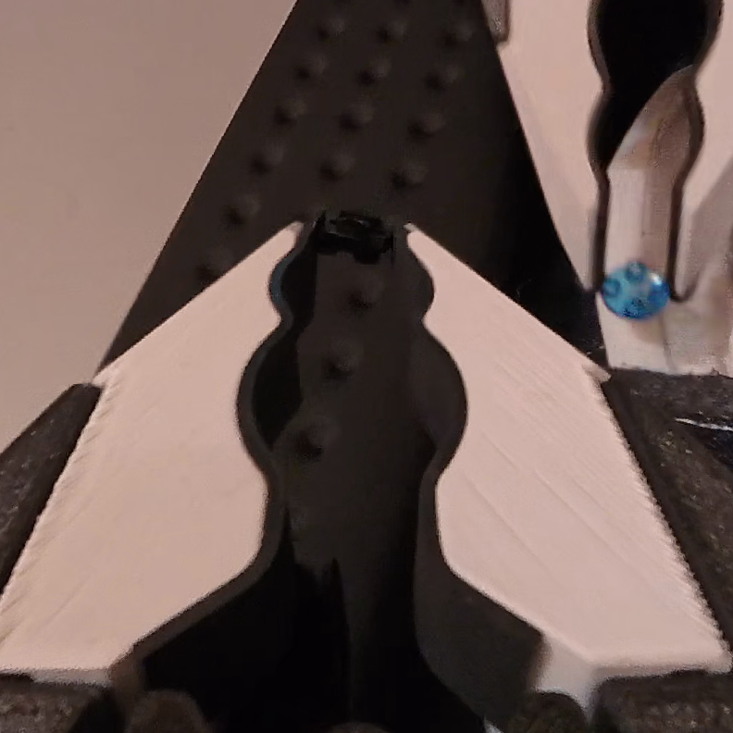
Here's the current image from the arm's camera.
(1) How far away does pixel (108, 113) sit from the point where this was shot?
Solution: Approx. 28.8 centimeters.
(2) How far away does pixel (203, 355) sit from the point where this was shot?
Solution: Approx. 9.8 centimeters.
(3) How far away does pixel (114, 687) sit from the point where this was shot?
Solution: Approx. 6.5 centimeters.
(4) How far away does pixel (76, 461) sit from the point where this was shot?
Solution: Approx. 8.3 centimeters.
(5) How far away does pixel (127, 537) sit from the point where this was shot?
Solution: Approx. 7.5 centimeters.
(6) How far away does pixel (215, 118) sit from the point where this was shot?
Solution: Approx. 27.6 centimeters.
(7) Based on this photo, what's the distance between pixel (76, 461) and pixel (108, 113)?
Solution: Approx. 24.4 centimeters.
(8) How far does pixel (114, 687) sit from pixel (203, 355)?
Solution: Approx. 4.4 centimeters.
